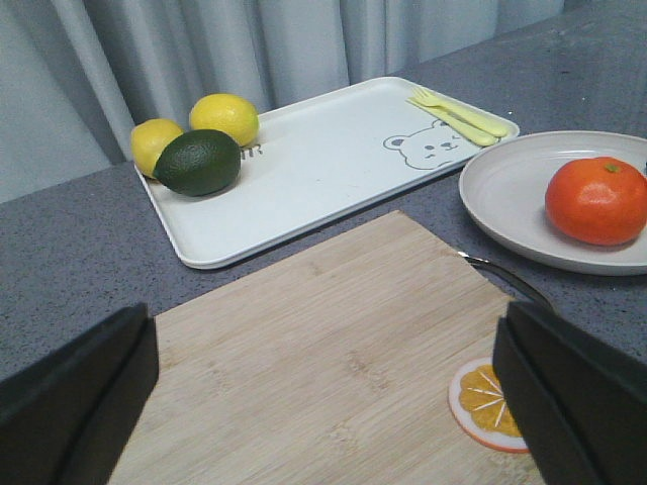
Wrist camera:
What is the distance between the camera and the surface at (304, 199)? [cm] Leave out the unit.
48.6
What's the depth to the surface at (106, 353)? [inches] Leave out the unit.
3.2
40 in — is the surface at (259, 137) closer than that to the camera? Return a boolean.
true
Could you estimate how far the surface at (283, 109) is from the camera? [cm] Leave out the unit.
66.1
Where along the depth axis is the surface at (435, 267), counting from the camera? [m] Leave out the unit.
0.369
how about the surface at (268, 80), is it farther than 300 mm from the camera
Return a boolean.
true
